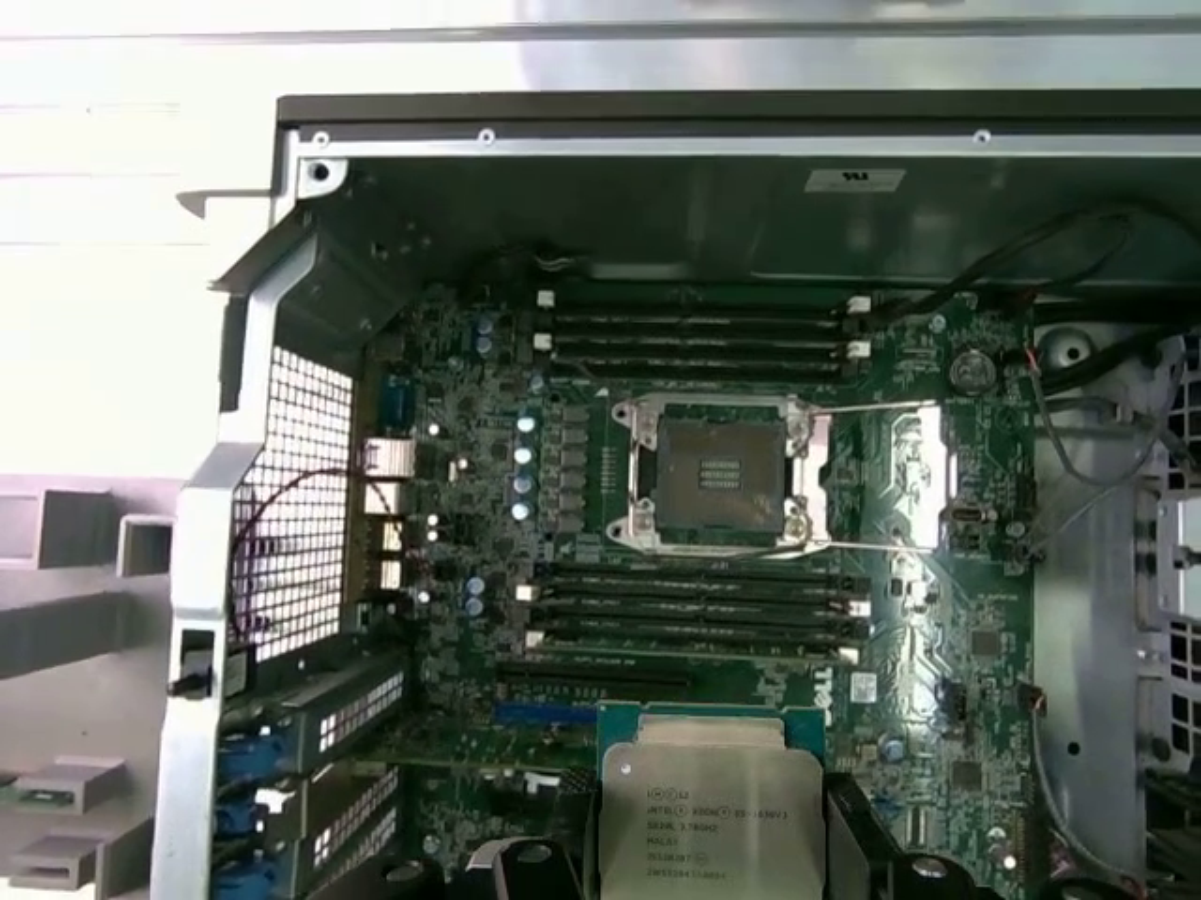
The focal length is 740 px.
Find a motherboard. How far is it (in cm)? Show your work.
Position in the image: (648, 492)
Opposite edges: (355, 573), (1030, 595)
Apparent size = sqrt((1030 - 355)**2 + (595 - 573)**2) = 675 px
True size ~ 30.3 cm
Depth = focal length * true size / apparent size = 740 * 30.3 / 675 = 33.2 cm
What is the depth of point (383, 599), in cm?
34.4
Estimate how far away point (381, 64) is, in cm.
21.7
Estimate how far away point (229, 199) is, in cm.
21.8
